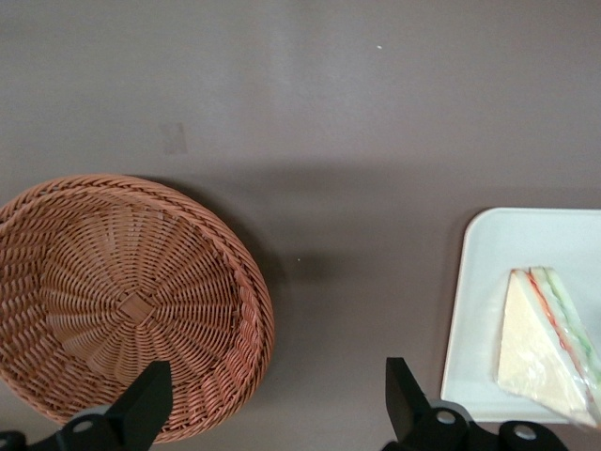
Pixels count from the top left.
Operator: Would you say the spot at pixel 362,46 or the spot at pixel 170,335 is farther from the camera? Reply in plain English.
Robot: Probably the spot at pixel 170,335.
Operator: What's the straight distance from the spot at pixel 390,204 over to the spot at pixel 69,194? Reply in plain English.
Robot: Roughly 30.0 cm.
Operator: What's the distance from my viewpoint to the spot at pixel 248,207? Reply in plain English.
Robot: It's 37.9 cm away.
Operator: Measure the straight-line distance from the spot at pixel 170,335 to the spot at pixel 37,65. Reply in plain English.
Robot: It comes to 29.8 cm.
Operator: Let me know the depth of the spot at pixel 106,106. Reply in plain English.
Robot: Roughly 35.2 cm from the viewpoint.
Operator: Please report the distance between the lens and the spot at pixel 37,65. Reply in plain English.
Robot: About 34.3 cm.
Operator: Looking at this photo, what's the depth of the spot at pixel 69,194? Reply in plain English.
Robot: Close to 31.5 cm.
